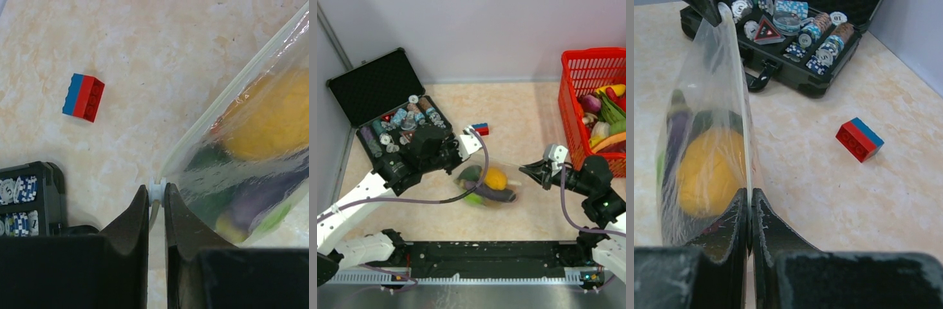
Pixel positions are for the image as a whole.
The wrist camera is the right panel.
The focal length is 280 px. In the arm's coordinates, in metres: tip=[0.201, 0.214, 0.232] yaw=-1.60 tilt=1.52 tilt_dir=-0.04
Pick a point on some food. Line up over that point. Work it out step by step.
Food: at (711, 170)
Going straight down, the gripper lands at: (725, 288)
Offset right in the image ~ -0.026 m
Offset up in the image ~ 0.053 m
Image right, in the arm's axes = (cos(yaw), sin(yaw)) = (cos(-1.60), sin(-1.60)) = (-0.029, -1.000)
Image up, in the arm's axes = (-sin(yaw), cos(yaw)) = (1.000, -0.029)
Move = offset right * image right + offset up * image up = -0.026 * (-0.029, -1.000) + 0.053 * (1.000, -0.029) = (0.054, 0.024) m
Goal = tip + move = (0.201, 0.214) + (0.054, 0.024) = (0.255, 0.238) m
Distance to move = sqrt(0.054**2 + 0.024**2) = 0.059 m
Lined up before the move (within 0.02 m)? 0.059 >= 0.02, so no
